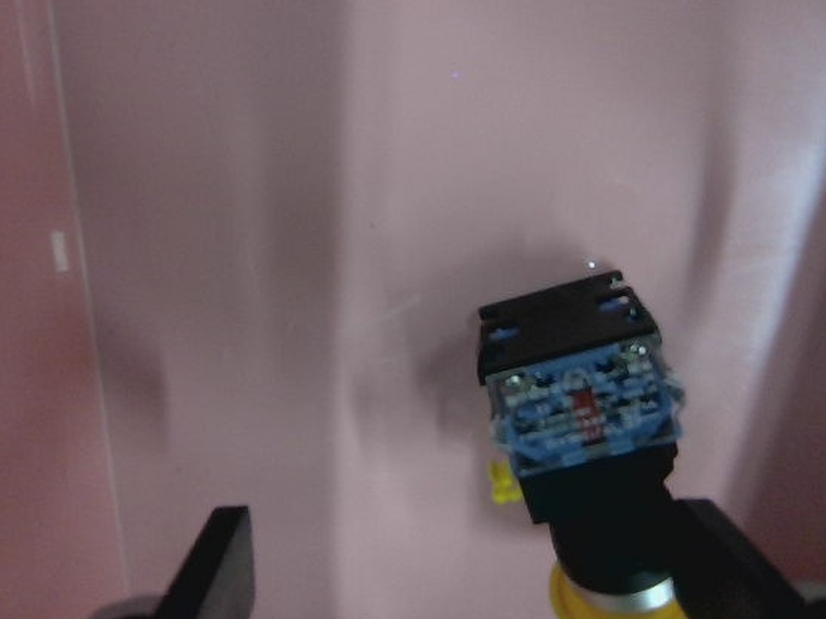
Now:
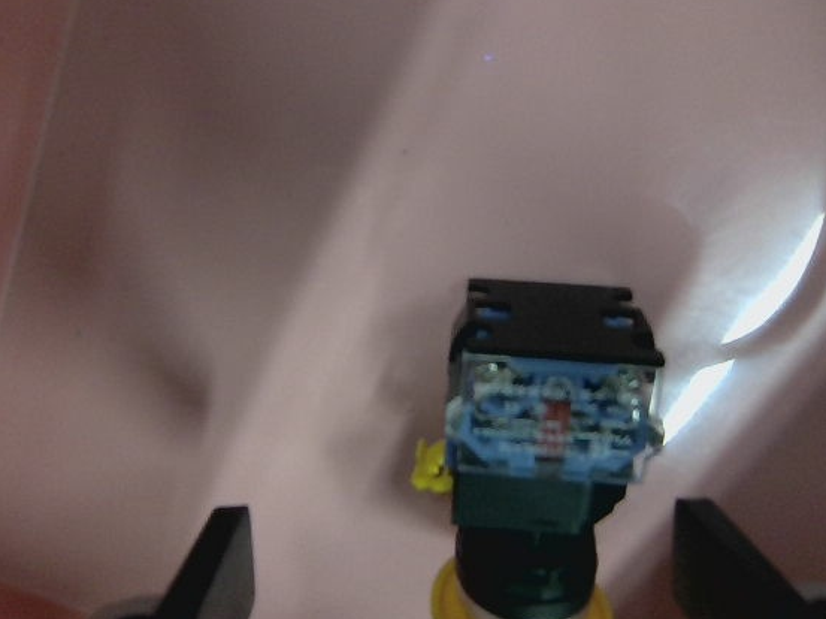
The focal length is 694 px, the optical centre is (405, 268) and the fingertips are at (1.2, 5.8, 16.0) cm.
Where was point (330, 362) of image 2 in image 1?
[390, 420]
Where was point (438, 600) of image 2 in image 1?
[558, 598]
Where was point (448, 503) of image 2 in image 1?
[525, 507]
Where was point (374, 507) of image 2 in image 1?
[478, 534]
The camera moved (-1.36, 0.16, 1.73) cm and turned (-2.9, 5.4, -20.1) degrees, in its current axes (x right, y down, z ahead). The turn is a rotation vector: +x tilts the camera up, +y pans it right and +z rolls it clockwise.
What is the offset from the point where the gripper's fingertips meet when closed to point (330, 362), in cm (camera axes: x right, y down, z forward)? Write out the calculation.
Match in image 1: (390, 420)
Lens distortion: small
Without the rotation = (390, 420) rotated by (2.9, -5.4, 20.1) degrees = (281, 360)
Shift in x = 281 - 330 = -49 px
Pixels from centre = 281 - 405 = -124 px
Depth = (focal length * move right - pixels from centre * move ahead) / shift = (694 * (-1.36) - (-124) * 1.73) / (-49) = (-943.84 - (-214.52)) / (-49) = -729.32 / (-49) = 14.9 cm
Right of the camera = (x - centre x) * depth / focal length = (330 - 405) * 14.9 / 694 = -1.6 cm
Down from the camera = (y - centre y) * depth / focal length = (362 - 268) * 14.9 / 694 = 2.0 cm
From the fingertips = (right, down, depth) - fingertips = (-1.6, 2.0, 14.9) - (1.2, 5.8, 16.0) = (-2.8, -3.8, -1.1) cm
Between the fingers? no
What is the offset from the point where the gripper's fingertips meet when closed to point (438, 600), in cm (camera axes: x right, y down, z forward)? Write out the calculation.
Match in image 1: (558, 598)
Lens distortion: small
Without the rotation = (558, 598) rotated by (2.9, -5.4, 20.1) degrees = (377, 574)
Shift in x = 377 - 438 = -61 px
Pixels from centre = 377 - 405 = -28 px
Depth = (focal length * move right - pixels from centre * move ahead) / shift = (694 * (-1.36) - (-28) * 1.73) / (-61) = (-943.84 - (-48.44)) / (-61) = -895.4 / (-61) = 14.7 cm
Right of the camera = (x - centre x) * depth / focal length = (438 - 405) * 14.7 / 694 = 0.7 cm
Down from the camera = (y - centre y) * depth / focal length = (600 - 268) * 14.7 / 694 = 7.0 cm
From the fingertips = (right, down, depth) - fingertips = (0.7, 7.0, 14.7) - (1.2, 5.8, 16.0) = (-0.5, 1.2, -1.3) cm
Between the fingers? maybe
